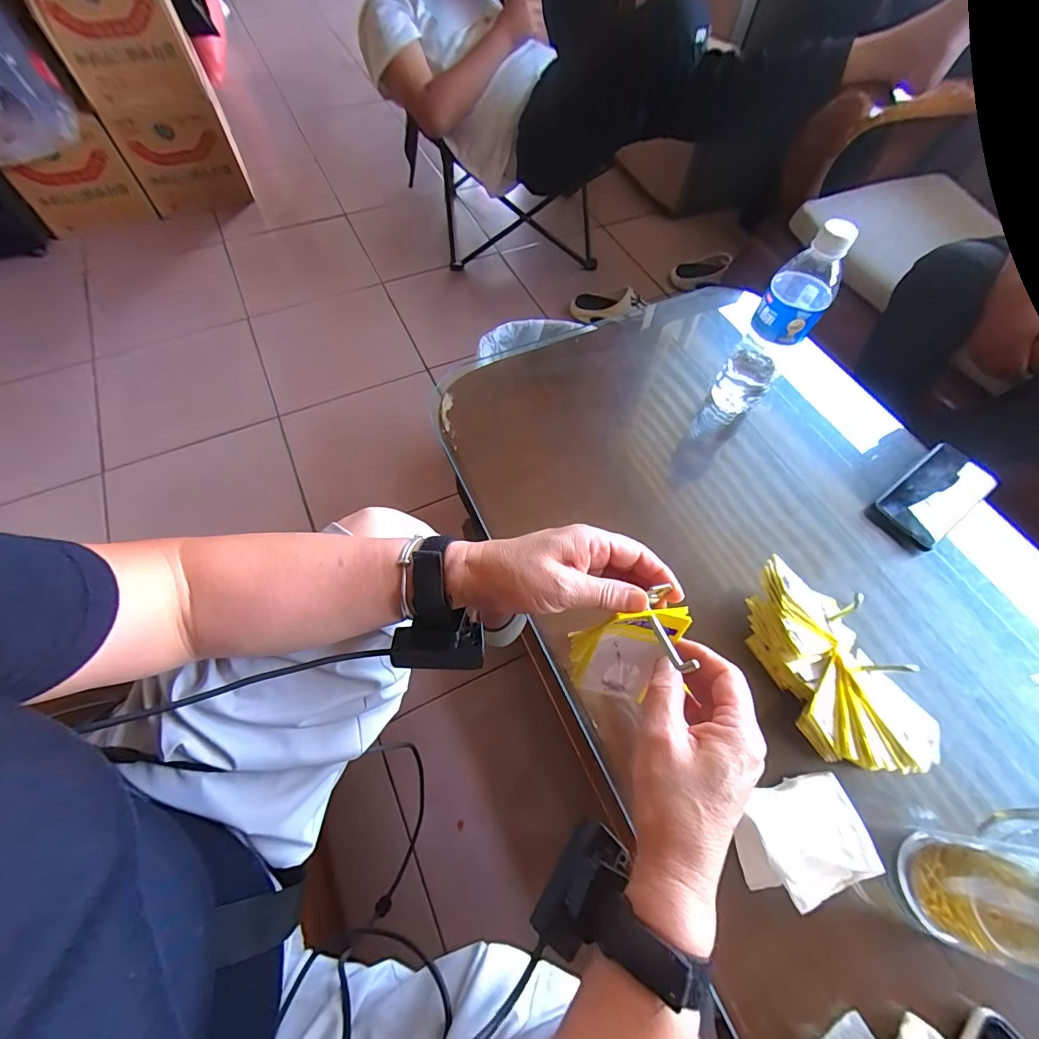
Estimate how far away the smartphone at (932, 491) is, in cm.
54.8
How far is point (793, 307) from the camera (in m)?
0.486
